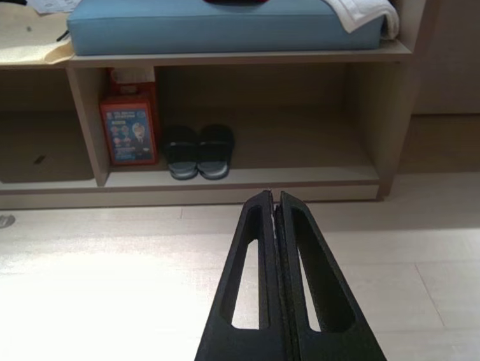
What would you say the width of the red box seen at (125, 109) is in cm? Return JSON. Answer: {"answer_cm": 13.8}
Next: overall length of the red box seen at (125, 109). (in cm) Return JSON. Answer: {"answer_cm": 19.5}
